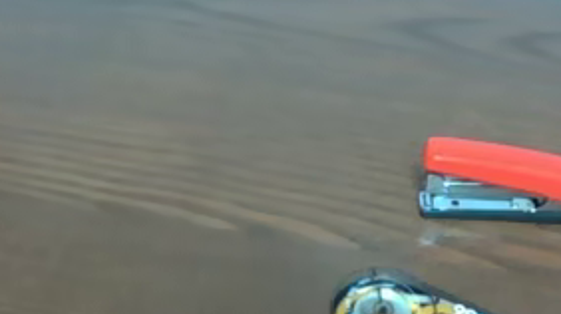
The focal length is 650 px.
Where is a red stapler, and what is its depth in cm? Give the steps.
Position in the image: (492, 181)
Endpoints: (517, 219), (520, 148)
Span in pixels = √((520 - 517)² + (219 - 148)²) = 71 px
Physical span ≈ 3.8 cm
Depth = focal length · physical span / span in pixels = 650 · 3.8 / 71 = 34.8 cm
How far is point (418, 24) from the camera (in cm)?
51.8
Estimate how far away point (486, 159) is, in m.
0.331
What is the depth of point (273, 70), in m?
0.453
